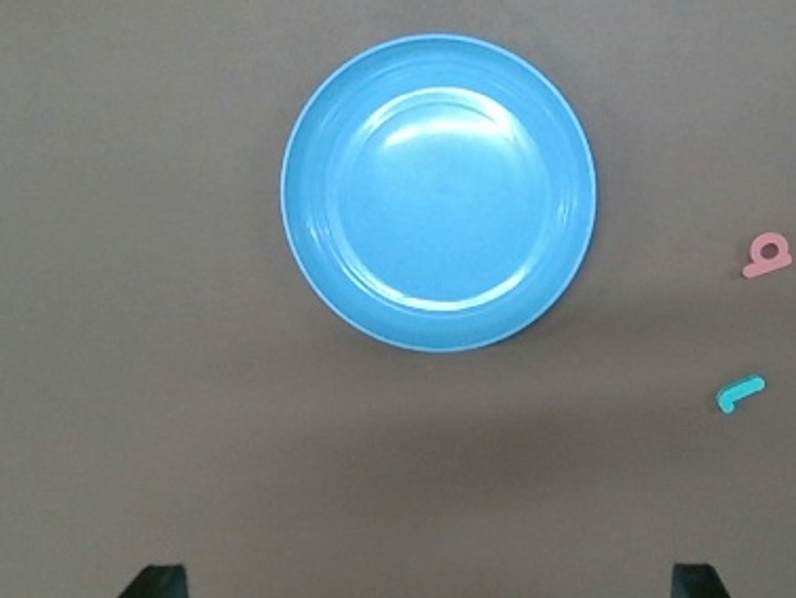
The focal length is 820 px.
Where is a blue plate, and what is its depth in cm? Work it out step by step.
Location: (438, 189)
Endpoints: (438, 34), (438, 353)
Size in the image = 353 - 34 = 319 px
Actual size ≈ 20.1 cm
Depth = focal length * actual size / size in the image = 820 * 20.1 / 319 = 51.7 cm
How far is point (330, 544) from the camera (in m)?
0.574
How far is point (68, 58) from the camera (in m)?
0.531
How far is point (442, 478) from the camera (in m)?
0.564
